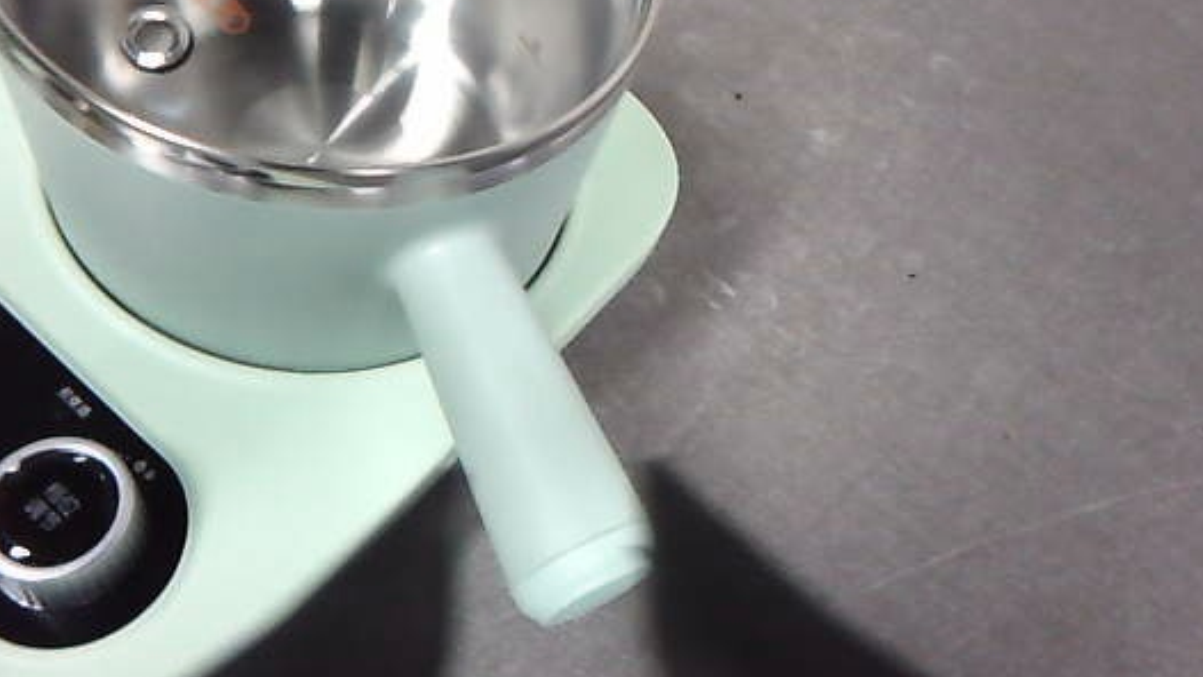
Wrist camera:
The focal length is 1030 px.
What width must the gripper clear to close on the steamer handle, in centimeters? Answer in JSON.
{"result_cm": 3.0}
Which is the more faraway one, the steamer handle or the table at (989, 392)? Answer in JSON.
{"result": "table"}
Longest visible extent of the steamer handle, in centimeters? Answer in JSON.
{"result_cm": 8.4}
The table and the steamer handle at (515, 435): distance, in centimeters? Answer in JSON.
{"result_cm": 24.9}
